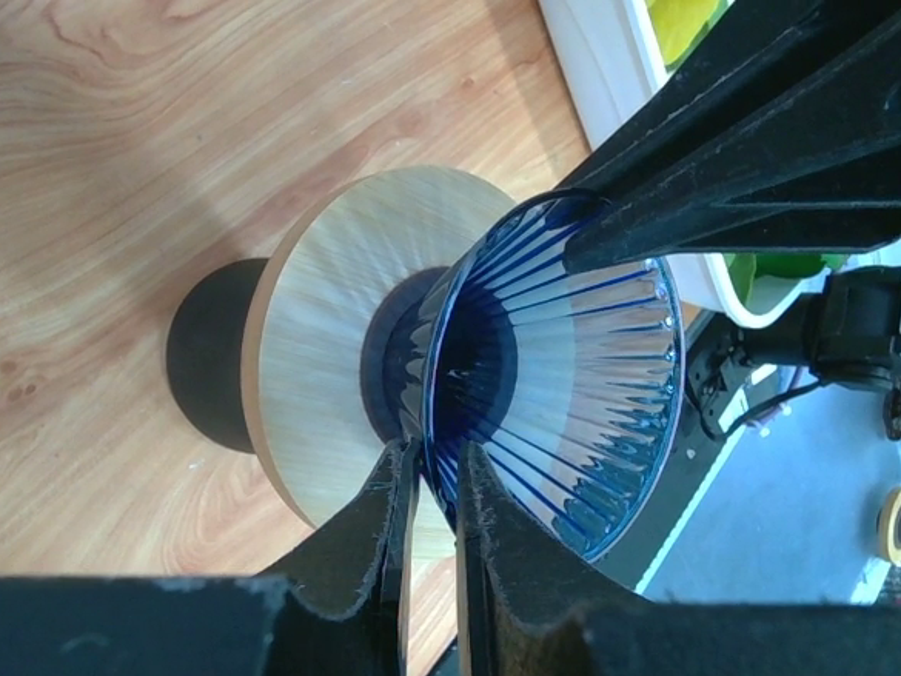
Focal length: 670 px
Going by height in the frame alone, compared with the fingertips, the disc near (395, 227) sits higher.
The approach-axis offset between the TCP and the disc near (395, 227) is 7 centimeters.
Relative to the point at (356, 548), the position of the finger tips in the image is higher.
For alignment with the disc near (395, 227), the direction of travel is left.
